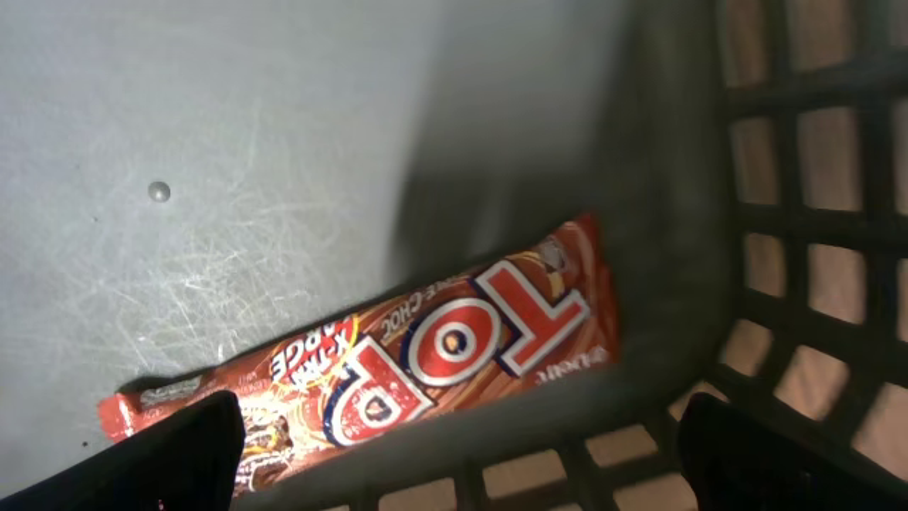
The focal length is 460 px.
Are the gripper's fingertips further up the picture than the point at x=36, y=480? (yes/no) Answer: Yes
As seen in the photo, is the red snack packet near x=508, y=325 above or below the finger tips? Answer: Above
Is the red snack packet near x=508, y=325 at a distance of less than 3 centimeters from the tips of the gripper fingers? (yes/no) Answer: No
